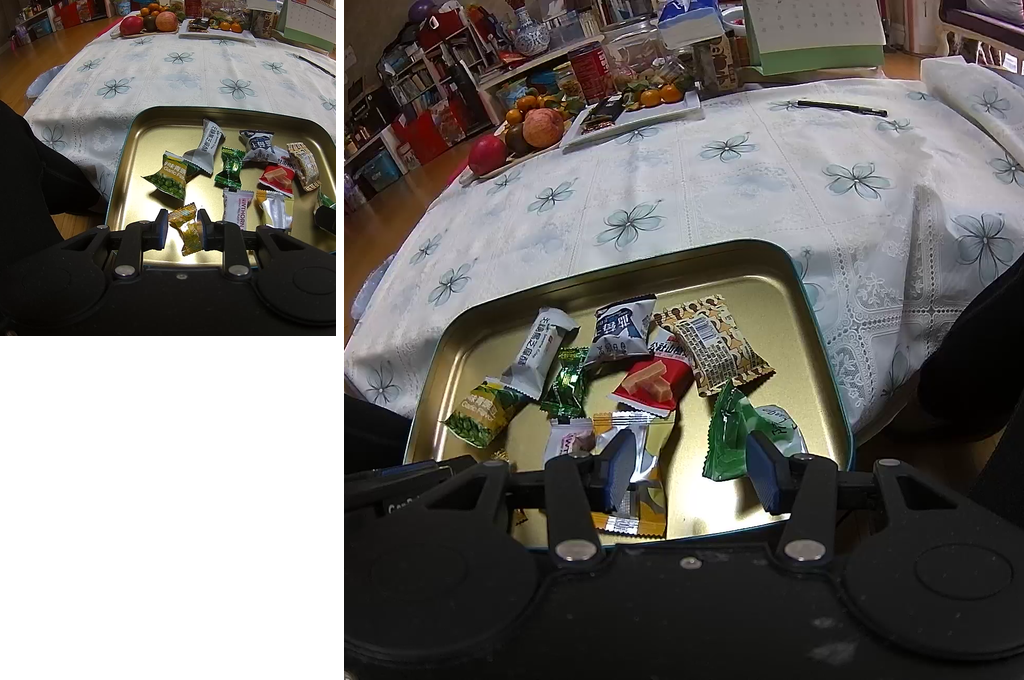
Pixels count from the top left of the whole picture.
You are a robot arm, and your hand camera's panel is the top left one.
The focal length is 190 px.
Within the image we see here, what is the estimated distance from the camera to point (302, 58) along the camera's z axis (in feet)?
1.46

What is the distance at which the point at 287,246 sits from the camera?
0.07 meters

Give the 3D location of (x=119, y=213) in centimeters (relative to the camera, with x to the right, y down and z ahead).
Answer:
(-5.8, 5.3, 21.9)

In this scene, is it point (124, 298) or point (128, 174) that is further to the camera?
point (128, 174)

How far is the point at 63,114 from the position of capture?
345 mm

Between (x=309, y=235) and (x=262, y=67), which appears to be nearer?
(x=309, y=235)

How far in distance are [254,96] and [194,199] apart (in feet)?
0.81

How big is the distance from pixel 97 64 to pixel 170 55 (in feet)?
0.67

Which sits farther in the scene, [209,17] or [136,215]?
[209,17]

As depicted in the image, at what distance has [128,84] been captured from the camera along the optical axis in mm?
380

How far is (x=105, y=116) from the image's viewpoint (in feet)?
1.09

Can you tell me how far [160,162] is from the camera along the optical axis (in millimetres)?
257

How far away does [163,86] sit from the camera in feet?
1.19

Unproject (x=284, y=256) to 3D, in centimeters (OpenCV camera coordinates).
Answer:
(4.4, 3.4, 5.9)

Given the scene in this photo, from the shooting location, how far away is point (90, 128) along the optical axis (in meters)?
0.34

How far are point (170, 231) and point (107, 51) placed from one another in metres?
0.56

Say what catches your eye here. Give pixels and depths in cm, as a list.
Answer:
- fruit plate [145,33]: 56.7 cm
- gold tin tray [155,129]: 28.7 cm
- yellow candy [187,227]: 19.5 cm
- flowered bench [181,67]: 40.3 cm

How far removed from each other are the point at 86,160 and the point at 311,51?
2.733 feet
